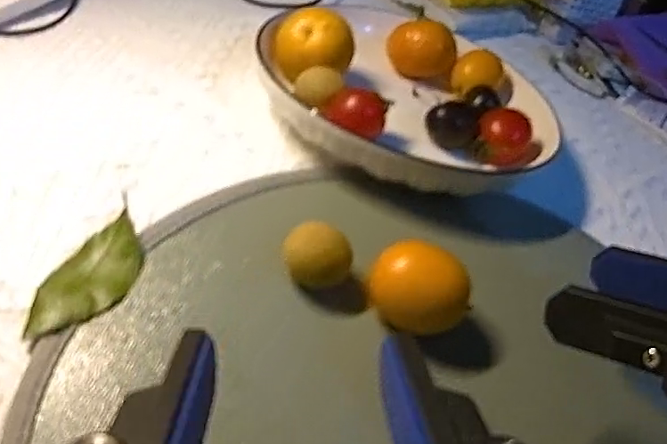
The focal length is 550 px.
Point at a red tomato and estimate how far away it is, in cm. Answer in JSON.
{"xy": [353, 109], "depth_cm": 25.0}
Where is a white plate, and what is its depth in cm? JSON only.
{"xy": [408, 157], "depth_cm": 22.3}
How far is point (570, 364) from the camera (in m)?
0.201
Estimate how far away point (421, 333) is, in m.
0.185
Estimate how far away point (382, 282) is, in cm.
18.6
